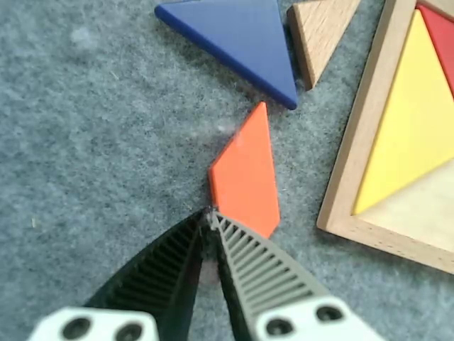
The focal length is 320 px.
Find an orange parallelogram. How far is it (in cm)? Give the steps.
Pixel: (245, 174)
Opposite edges: (208, 176), (274, 168)
Apparent size = √((274 − 208)² + (176 − 168)²) = 66 px
Real size ≈ 2.6 cm
Depth = focal length × real size / apparent size = 320 × 2.6 / 66 = 12.6 cm
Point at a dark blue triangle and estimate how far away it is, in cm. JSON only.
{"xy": [237, 36], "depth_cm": 11.9}
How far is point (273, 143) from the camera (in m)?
0.13
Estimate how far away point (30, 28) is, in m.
0.11
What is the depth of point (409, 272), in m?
0.15
